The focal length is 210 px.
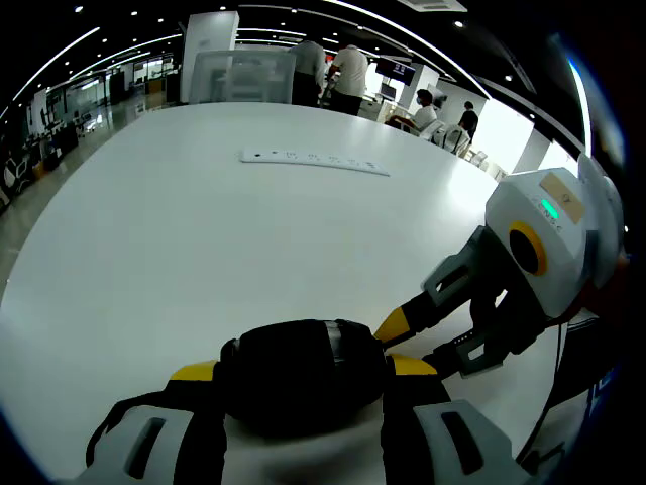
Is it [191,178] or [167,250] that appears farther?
[191,178]

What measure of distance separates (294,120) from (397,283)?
521mm

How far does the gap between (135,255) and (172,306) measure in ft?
0.255

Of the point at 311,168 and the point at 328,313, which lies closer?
the point at 328,313

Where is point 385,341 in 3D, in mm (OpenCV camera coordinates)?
(55, 62, 142)

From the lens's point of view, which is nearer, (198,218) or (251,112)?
(198,218)

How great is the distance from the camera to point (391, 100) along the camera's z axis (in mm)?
2885

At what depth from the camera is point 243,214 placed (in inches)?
8.86

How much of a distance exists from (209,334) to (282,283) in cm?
7.4

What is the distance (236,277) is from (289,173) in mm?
192

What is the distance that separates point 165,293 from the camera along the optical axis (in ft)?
0.487

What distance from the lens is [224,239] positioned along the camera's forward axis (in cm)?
19.7

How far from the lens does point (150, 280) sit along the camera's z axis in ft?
0.497

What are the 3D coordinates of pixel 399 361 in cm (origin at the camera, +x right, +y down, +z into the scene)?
(4.2, 5.0, 8.6)

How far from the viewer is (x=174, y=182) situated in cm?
24.2

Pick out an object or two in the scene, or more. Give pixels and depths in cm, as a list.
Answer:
- tape measure (299, 349): 7.1 cm

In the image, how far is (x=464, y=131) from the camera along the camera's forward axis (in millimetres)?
2176

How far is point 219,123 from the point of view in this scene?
421 millimetres
